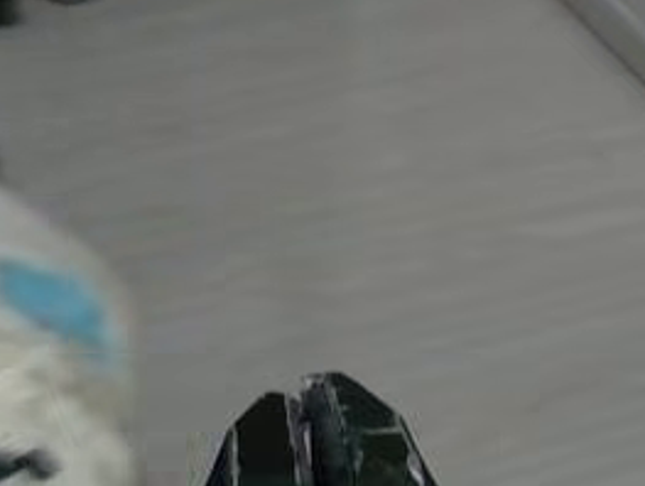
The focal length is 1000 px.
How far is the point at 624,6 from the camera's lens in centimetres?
136.5

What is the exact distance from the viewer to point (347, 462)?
0.085 meters

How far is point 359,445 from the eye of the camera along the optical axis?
0.087m

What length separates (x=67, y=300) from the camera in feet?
1.921

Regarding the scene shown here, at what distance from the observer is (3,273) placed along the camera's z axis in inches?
21.67

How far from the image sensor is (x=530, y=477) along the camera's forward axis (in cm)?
94.4

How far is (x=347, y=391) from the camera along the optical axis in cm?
10.3

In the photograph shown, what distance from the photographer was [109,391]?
552 millimetres

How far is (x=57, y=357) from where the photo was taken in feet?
1.706
